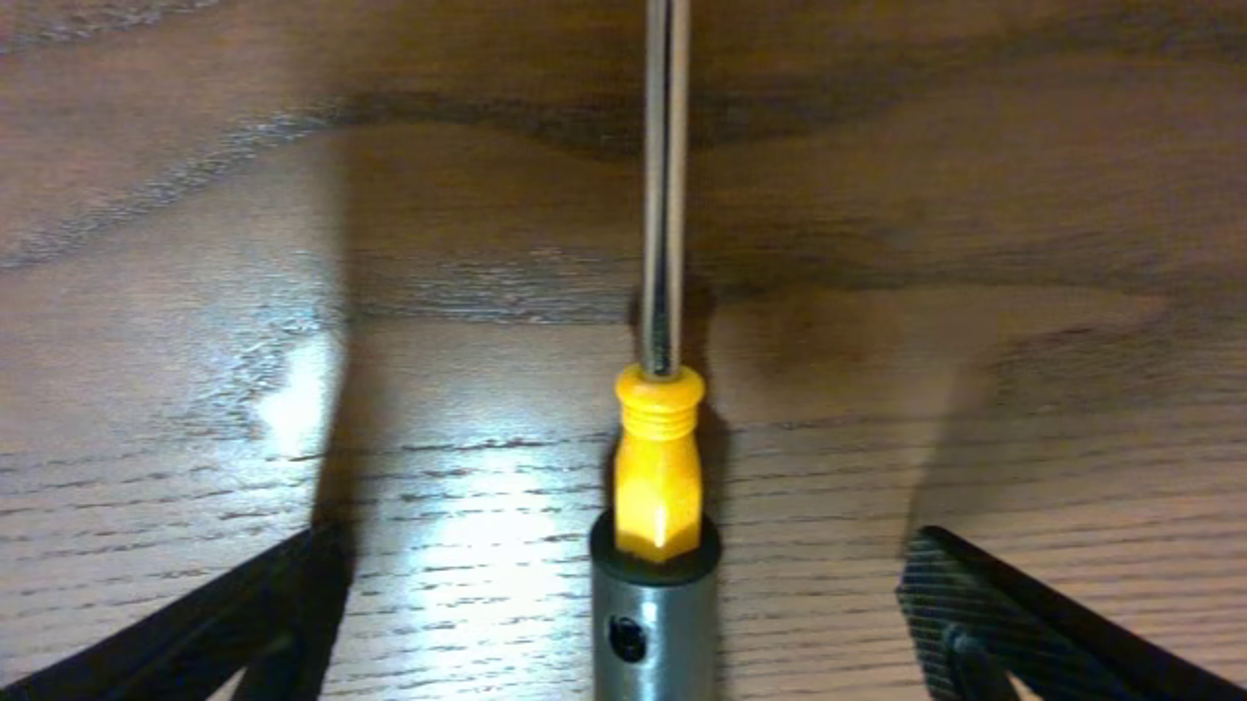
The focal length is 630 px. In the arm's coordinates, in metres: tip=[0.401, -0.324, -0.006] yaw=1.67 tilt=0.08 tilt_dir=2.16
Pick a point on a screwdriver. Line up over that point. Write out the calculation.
Screwdriver: at (657, 458)
Going straight down, the gripper lands at: (616, 579)
Offset right in the image ≈ 0.005 m
Offset up in the image ≈ 0.027 m
Image right, in the arm's axes = (cos(yaw), sin(yaw)) = (cos(1.67), sin(1.67)) = (-0.099, 0.995)
Image up, in the arm's axes = (-sin(yaw), cos(yaw)) = (-0.995, -0.099)
Move = offset right · image right + offset up · image up = 0.005 · (-0.099, 0.995) + 0.027 · (-0.995, -0.099) = (-0.027, 0.002) m
New position = tip + move = (0.401, -0.324) + (-0.027, 0.002) = (0.374, -0.322) m
Distance to move = √((-0.027)² + 0.002²) = 0.027 m
Lined up before moving (within 0.02 m)? 0.027 ≥ 0.02, so no
